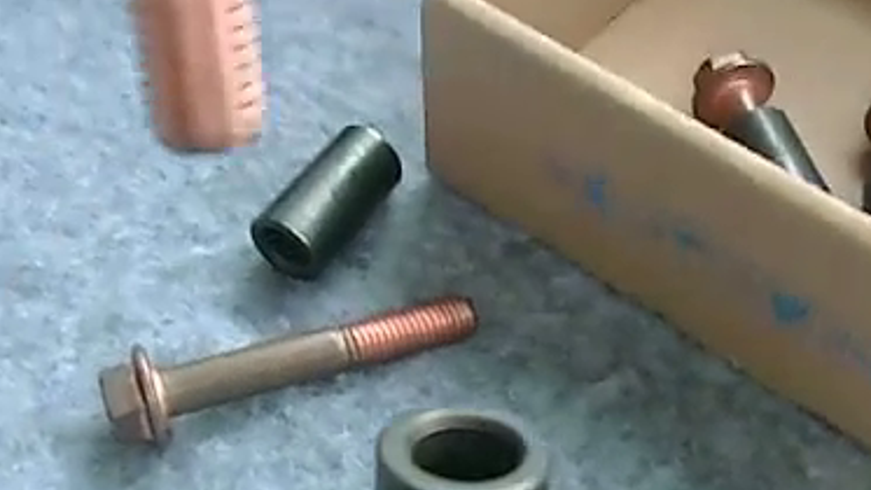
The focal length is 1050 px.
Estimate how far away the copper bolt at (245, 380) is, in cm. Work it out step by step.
Physical size ≈ 6.1 cm
Edge pixels: (104, 402), (414, 354)
Size in pixels = √((414 − 104)² + (402 − 354)²) = 314 px
Distance from the camera = focal length × physical size ÷ size in pixels = 1050 × 6.1 ÷ 314 = 20.4 cm
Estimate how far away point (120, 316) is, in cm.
22.3
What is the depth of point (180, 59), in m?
0.08
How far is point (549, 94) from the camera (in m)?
0.20
